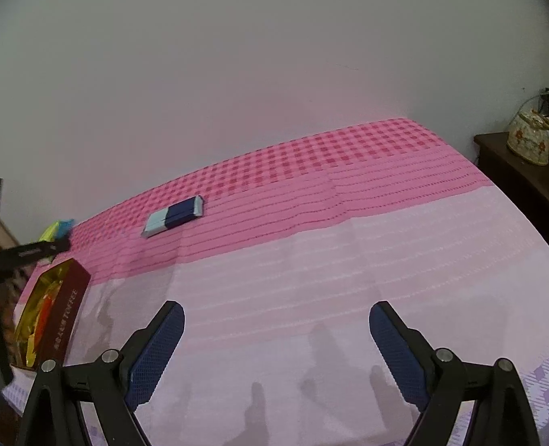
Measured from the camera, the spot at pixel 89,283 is 36.5cm away.
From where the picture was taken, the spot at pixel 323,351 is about 18.6cm away.
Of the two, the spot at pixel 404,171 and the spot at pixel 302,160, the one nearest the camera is the spot at pixel 404,171.
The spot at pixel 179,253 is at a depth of 34.2cm.
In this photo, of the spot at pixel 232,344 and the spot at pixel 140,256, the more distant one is the spot at pixel 140,256.
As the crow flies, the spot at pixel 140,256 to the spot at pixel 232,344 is 24.7cm.
